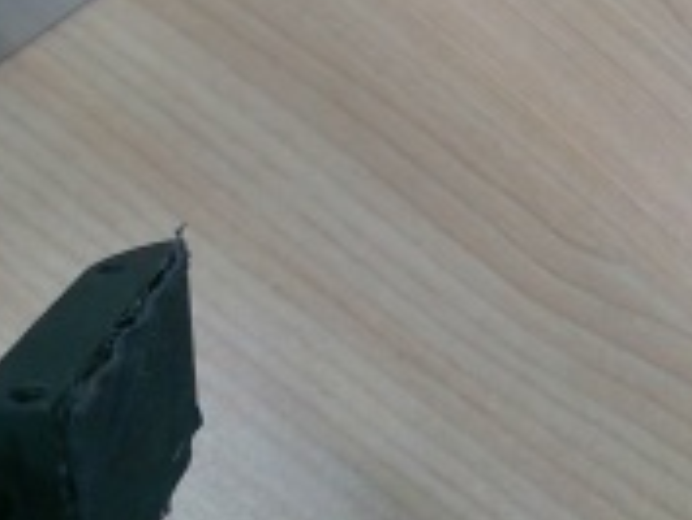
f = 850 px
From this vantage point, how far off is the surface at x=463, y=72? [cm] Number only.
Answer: 20.5
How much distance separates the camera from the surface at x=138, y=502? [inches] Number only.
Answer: 3.4
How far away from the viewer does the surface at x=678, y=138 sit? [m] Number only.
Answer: 0.215
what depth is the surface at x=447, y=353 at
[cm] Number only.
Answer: 17.0
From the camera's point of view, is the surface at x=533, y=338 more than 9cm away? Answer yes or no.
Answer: yes
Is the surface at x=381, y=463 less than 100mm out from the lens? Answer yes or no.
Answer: no
